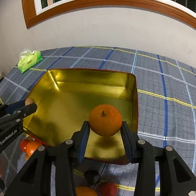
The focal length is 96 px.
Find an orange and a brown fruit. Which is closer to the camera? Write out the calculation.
Orange: at (105, 120), depth ≈ 10.3 cm
Brown fruit: at (29, 101), depth ≈ 14.2 cm
Comparison: 10.3 < 14.2
Answer: orange
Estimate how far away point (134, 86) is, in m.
0.190
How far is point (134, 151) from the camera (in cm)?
6.8
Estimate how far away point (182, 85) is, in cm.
24.7
